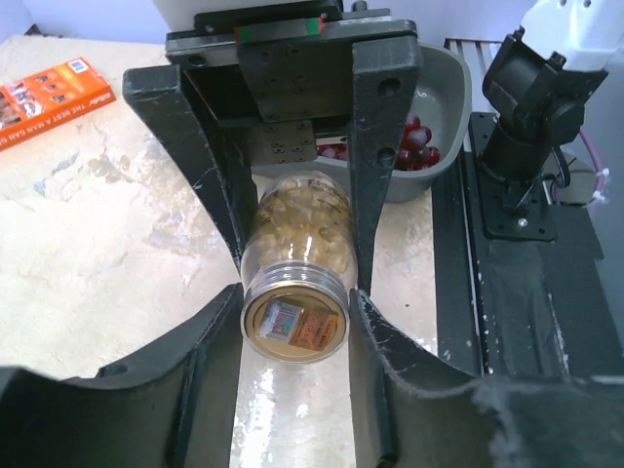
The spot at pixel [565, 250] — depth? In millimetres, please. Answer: The spot at pixel [565, 250] sits about 375 mm away.
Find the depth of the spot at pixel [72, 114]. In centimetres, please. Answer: About 50.7 cm from the camera.
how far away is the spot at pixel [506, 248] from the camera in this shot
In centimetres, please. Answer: It's roughly 38.1 cm from the lens.
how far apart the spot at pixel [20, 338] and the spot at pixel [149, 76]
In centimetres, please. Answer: Looks like 32.7 cm.
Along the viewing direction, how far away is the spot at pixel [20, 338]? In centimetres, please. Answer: About 33.3 cm from the camera.
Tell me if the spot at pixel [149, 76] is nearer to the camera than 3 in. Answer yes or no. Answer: no
